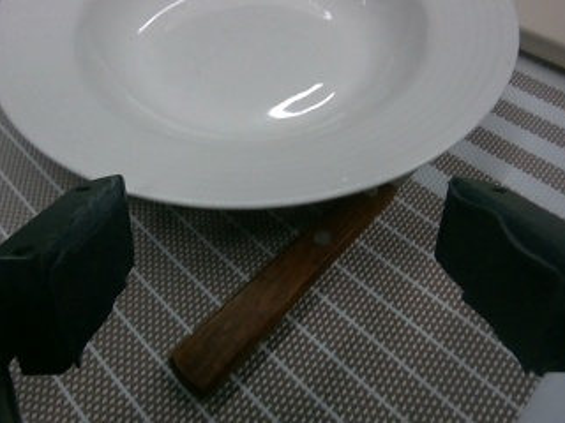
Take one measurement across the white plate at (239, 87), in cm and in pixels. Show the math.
Actual size: about 16.8 cm
Edges: (0, 104), (493, 104)
Apparent size = 493 - 0 = 493 px
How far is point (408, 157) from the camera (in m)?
0.117
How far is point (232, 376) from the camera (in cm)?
11.8
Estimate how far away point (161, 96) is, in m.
0.172
